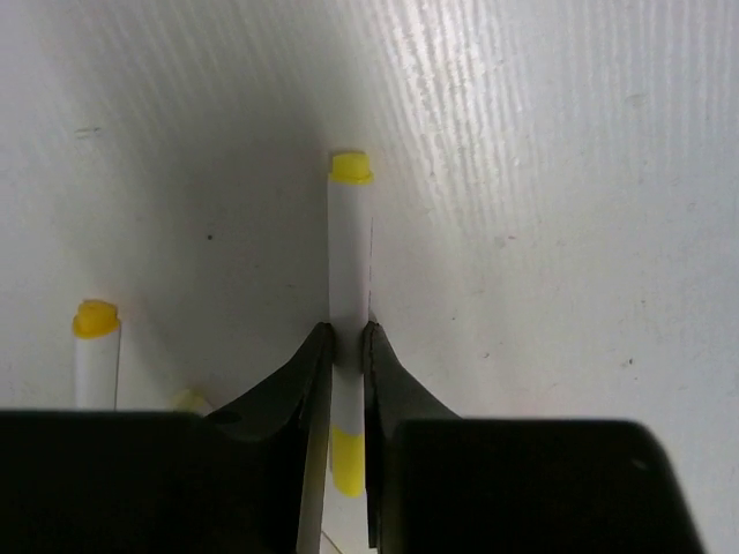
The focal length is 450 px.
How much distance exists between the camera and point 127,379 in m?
0.15

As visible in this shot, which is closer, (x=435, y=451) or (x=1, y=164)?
(x=435, y=451)

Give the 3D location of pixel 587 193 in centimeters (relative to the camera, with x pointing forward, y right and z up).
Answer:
(13.6, 6.6, 2.7)

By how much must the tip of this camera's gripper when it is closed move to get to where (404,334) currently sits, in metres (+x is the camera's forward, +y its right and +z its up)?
(0.002, 0.018, 0.000)

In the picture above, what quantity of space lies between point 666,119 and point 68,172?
0.558ft

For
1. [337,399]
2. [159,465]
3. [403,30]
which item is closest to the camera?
[159,465]

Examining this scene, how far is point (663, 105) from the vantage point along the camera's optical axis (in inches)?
4.99

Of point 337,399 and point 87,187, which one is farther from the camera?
point 337,399

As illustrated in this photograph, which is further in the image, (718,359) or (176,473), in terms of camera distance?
(718,359)

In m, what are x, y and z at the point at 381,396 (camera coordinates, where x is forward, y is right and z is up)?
(0.087, 0.002, -0.022)

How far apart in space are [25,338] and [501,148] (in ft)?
0.52

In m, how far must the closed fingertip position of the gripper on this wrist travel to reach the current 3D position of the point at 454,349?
0.04

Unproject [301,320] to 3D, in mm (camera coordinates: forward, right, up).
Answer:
(147, -22, -12)

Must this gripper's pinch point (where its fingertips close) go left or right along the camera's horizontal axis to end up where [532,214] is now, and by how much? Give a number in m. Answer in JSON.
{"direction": "right", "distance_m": 0.056}

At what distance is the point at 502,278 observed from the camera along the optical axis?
0.15 m

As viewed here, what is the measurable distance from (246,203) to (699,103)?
5.22 inches

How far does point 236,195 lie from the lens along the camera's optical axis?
0.426ft

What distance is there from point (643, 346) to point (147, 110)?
17.6cm

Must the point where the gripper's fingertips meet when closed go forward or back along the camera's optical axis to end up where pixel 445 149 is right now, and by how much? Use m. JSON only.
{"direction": "back", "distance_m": 0.021}

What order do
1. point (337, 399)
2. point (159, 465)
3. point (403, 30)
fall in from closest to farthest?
1. point (159, 465)
2. point (403, 30)
3. point (337, 399)

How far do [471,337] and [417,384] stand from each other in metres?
0.06

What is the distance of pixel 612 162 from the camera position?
0.435ft

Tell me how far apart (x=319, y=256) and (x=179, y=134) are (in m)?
0.05

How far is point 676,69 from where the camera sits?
123 mm

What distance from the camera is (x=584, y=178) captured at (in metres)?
0.13

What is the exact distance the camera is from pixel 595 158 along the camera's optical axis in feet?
0.43

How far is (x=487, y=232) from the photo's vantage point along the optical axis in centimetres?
13.9
